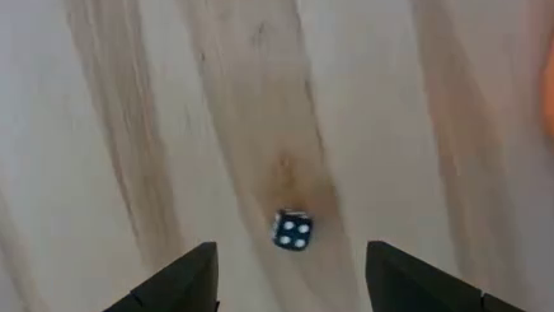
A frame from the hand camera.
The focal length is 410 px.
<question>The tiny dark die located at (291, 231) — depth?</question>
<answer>15.9 centimetres</answer>
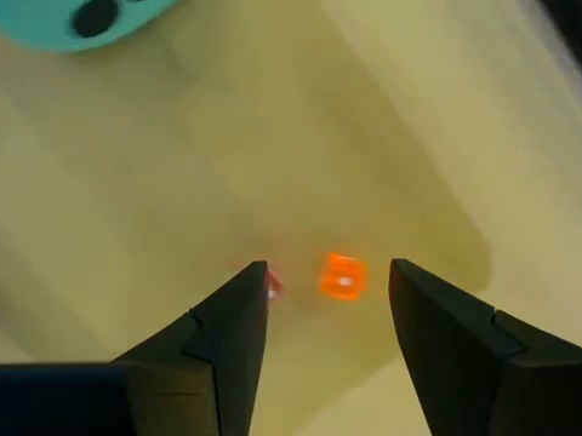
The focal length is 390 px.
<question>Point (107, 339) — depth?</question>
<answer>15.5 centimetres</answer>
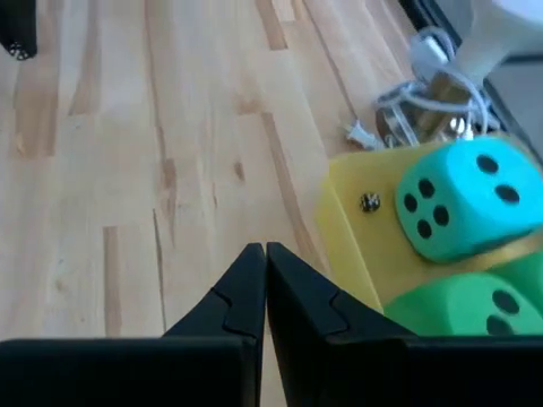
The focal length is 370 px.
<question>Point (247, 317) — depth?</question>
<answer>6.5 centimetres</answer>
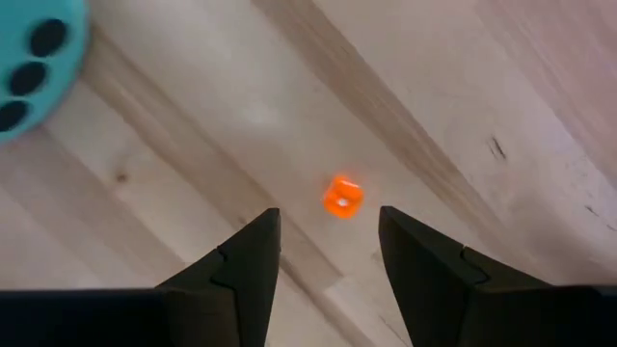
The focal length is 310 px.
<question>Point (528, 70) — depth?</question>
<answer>13.3 centimetres</answer>
